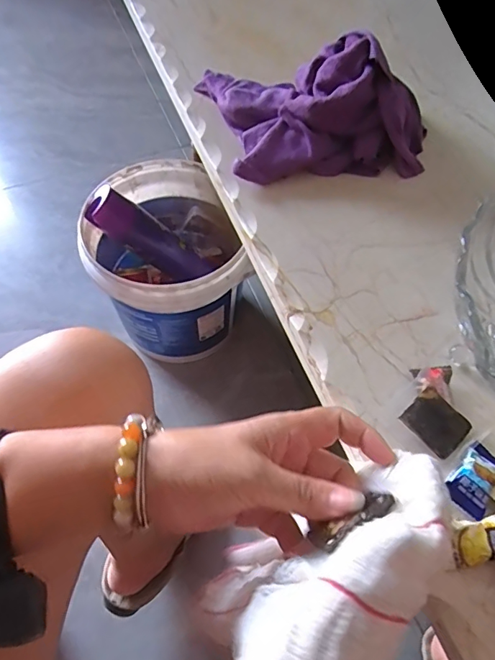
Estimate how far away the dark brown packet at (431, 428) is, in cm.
33.4
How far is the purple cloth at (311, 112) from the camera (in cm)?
47.1
